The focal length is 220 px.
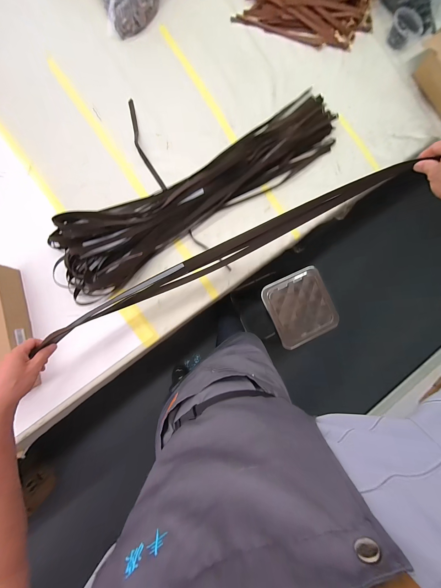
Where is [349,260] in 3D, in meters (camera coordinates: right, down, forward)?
(0.820, -0.216, 1.421)

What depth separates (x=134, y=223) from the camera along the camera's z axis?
638 millimetres

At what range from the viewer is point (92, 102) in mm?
668

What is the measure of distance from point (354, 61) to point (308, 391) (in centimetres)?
160.5

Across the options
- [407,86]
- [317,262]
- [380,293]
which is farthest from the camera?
[317,262]

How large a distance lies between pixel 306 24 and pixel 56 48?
826 millimetres

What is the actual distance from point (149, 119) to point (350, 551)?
3.090 ft

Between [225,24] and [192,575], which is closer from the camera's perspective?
[192,575]

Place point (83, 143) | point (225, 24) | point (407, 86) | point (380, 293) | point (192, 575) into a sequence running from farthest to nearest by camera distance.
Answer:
point (380, 293), point (407, 86), point (225, 24), point (83, 143), point (192, 575)

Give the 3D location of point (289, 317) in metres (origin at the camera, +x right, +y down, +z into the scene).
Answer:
(0.291, 0.101, 0.943)

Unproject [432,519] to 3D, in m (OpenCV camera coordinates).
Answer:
(0.149, 0.158, 0.156)

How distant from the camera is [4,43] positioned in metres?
0.636

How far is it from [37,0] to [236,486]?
49.45 inches

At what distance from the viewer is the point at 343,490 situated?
0.618 feet

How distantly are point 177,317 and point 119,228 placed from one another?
11.89 inches

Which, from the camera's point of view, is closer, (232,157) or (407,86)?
(232,157)

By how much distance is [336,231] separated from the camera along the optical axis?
1.391 meters

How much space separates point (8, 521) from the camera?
301mm

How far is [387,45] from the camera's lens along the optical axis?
2.802 feet

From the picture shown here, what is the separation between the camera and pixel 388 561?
13.4 centimetres

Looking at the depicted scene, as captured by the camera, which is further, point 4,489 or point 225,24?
point 225,24

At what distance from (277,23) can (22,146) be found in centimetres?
93.0

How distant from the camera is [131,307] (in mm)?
638
